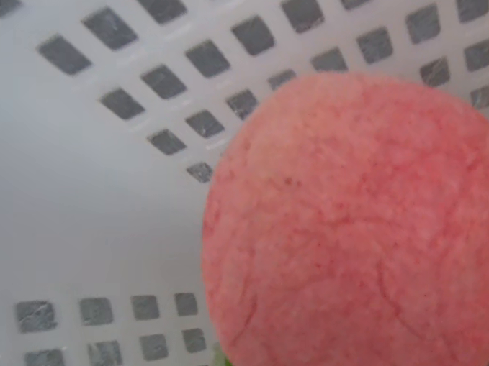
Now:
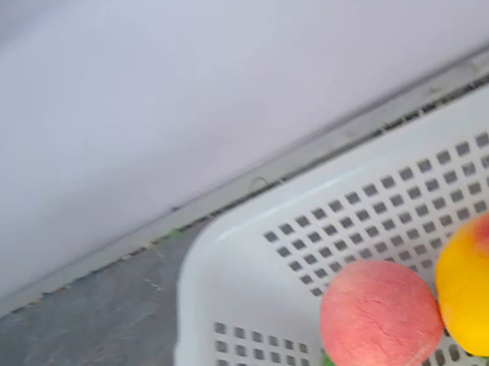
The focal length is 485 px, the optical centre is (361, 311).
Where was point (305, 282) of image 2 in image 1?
[171, 143]
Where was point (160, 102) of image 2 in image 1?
out of view
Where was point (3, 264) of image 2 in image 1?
out of view
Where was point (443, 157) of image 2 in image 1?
out of view
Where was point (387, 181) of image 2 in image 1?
out of view
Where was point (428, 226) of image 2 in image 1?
out of view
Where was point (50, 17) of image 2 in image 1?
out of view
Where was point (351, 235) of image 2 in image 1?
out of view
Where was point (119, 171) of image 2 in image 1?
out of view
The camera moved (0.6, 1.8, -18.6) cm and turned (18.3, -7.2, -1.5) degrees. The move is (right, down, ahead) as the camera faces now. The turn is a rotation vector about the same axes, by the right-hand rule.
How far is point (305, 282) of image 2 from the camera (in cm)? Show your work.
Match in image 1: (171, 143)
Lens distortion: small, but non-square pixels can throw off triangulation
Estimated depth: about 31.5 cm
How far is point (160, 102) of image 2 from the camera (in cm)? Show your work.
Match in image 1: out of view, so can't triangulate
Estimated depth: about 35.0 cm
